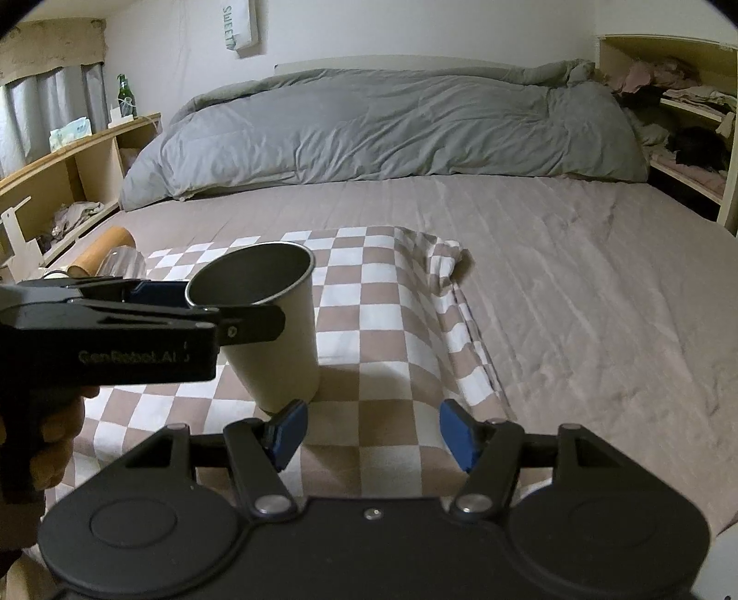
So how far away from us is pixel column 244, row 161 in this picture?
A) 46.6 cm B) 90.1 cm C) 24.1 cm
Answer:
B
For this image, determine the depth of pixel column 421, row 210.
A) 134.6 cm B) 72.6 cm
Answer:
B
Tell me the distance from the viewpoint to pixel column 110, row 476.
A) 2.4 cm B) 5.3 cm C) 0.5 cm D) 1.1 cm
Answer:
B
